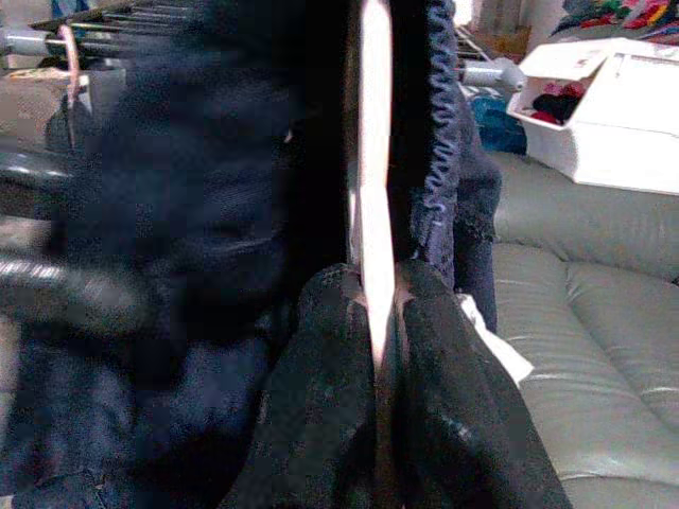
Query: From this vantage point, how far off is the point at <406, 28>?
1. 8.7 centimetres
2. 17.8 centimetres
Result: 1
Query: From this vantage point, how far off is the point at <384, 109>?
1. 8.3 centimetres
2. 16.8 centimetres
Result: 1
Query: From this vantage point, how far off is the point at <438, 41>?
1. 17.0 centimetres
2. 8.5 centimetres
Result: 2
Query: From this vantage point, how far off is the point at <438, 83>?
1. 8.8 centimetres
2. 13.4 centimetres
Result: 1
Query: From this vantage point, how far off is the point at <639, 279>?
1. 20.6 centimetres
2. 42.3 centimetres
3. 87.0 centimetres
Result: 3
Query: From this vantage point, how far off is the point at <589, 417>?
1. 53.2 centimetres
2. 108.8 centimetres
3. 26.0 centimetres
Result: 1
